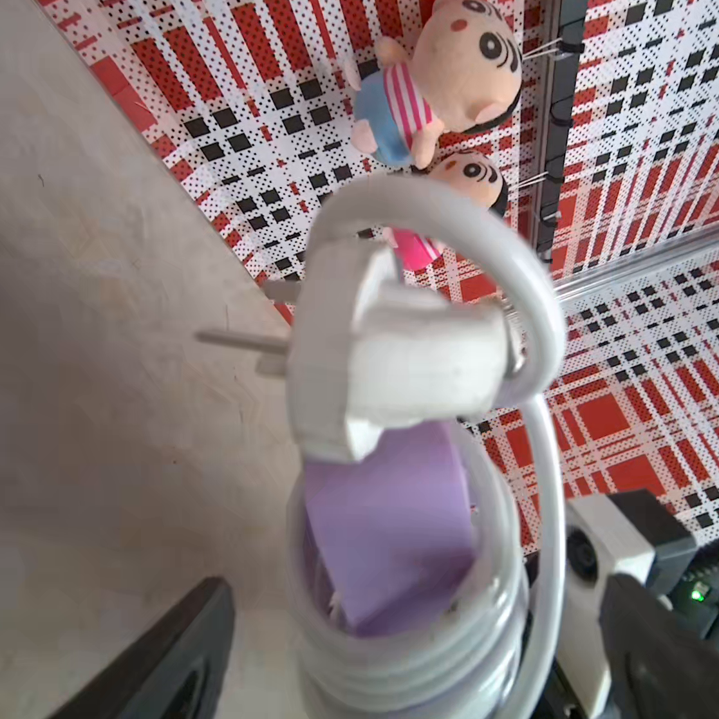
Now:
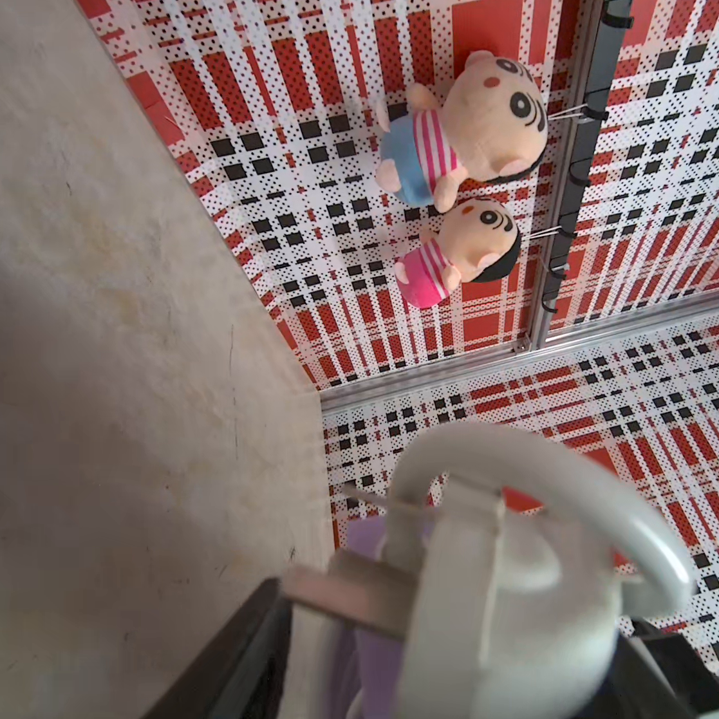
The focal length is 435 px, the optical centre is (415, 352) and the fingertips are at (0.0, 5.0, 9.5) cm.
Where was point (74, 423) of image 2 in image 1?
[72, 406]
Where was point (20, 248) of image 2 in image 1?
out of view
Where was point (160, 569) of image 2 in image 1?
[174, 540]
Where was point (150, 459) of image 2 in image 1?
[153, 437]
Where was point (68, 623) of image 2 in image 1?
[86, 590]
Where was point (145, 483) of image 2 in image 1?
[151, 460]
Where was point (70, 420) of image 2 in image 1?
[68, 403]
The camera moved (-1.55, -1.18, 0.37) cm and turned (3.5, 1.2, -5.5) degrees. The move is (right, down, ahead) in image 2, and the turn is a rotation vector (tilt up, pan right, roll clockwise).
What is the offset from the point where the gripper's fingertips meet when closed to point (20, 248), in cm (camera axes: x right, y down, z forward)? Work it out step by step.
In image 1: out of view, so can't triangulate
Depth ≈ 22.7 cm
Right of the camera ≈ -20.7 cm
Down from the camera ≈ -5.1 cm
Offset = (right, down, depth) - fingertips = (-20.7, -5.1, 22.7) - (0.0, 5.0, 9.5) = (-20.7, -10.1, 13.2) cm
Between the fingers? no
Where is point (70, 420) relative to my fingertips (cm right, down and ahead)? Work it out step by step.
In image 1: (68, 403)
Lens distortion: small
Without the rotation = (68, 403) rotated by (-3.5, -1.2, 5.5) degrees = (46, 396)
Shift in x = 46 - 70 = -24 px
Pixels from centre = 46 - 415 = -369 px
Depth = (focal length × move right - pixels from centre × move ahead) / shift = (435 × (-1.55) - (-369) × 0.37) / (-24) = (-674.25 - (-136.53)) / (-24) = -537.72 / (-24) = 22.4 cm
Right of the camera ≈ -17.8 cm
Down from the camera ≈ 3.3 cm
Offset = (right, down, depth) - fingertips = (-17.8, 3.3, 22.4) - (0.0, 5.0, 9.5) = (-17.8, -1.7, 12.9) cm
Between the fingers? no
